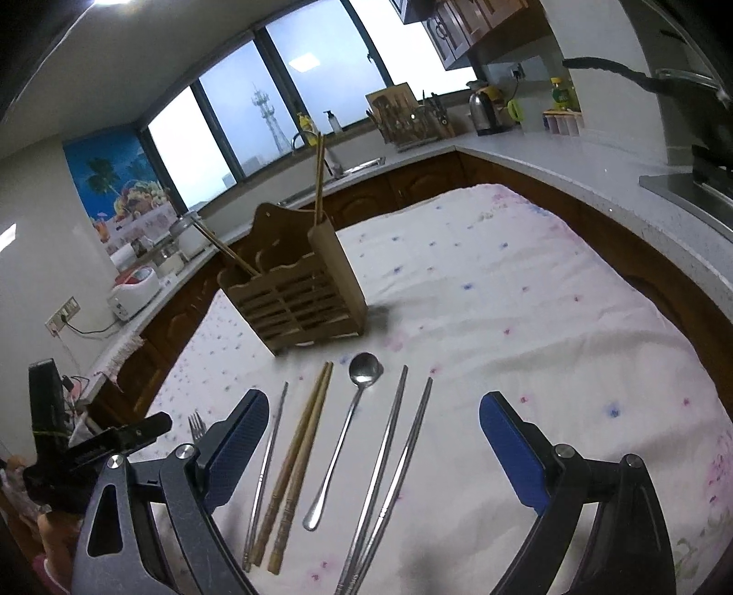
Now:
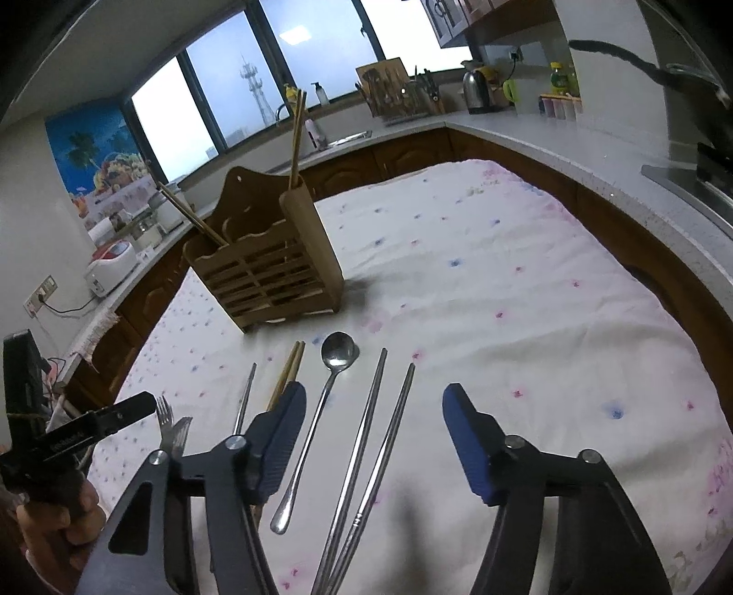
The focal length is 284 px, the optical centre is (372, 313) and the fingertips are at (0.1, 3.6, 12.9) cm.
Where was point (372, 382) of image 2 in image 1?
[394, 395]
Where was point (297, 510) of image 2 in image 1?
[327, 509]
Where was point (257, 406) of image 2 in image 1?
[289, 421]
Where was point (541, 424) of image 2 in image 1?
[546, 426]
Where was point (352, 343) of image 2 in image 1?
[376, 362]
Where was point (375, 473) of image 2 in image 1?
[398, 474]
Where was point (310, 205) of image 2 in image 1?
[334, 238]
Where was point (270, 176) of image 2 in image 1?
[296, 212]
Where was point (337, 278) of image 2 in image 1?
[361, 305]
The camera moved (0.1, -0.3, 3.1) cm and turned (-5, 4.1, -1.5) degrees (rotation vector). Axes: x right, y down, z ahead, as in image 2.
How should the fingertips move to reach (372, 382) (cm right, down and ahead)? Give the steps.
In image 1: (394, 395)
Lens distortion: too large to triangulate
Depth by eye ≈ 22.5 cm
Right of the camera = (x - centre x) * depth / focal length = (372 - 372) * 22.5 / 284 = 0.0 cm
Down from the camera = (y - centre y) * depth / focal length = (382 - 313) * 22.5 / 284 = 5.5 cm
Offset = (right, down, depth) - fingertips = (0.0, 5.5, 22.5) - (0.1, 3.6, 12.9) = (-0.1, 1.9, 9.6) cm
Is that point where the fingertips would close? no
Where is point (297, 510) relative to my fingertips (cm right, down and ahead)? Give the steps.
In image 1: (327, 509)
Lens distortion: large, but it mostly cancels out here
With the camera's turn undone = (327, 509) rotated by (5, -4.1, 1.5) degrees = (304, 475)
Parallax in y = 475 - 510 = -35 px
Pixels from centre = 475 - 313 = 162 px
Depth = (focal length * move down - pixels from centre * move ahead) / parallax = (284 * (-0.3) - 162 * 3.1) / (-35) = (-85.2 - 502.2) / (-35) = -587.4 / (-35) = 16.8 cm
Right of the camera ≈ -5.6 cm
Down from the camera ≈ 14.6 cm
Offset = (right, down, depth) - fingertips = (-5.6, 14.6, 16.8) - (0.1, 3.6, 12.9) = (-5.7, 11.0, 3.9) cm
Is that point where the fingertips would close? no
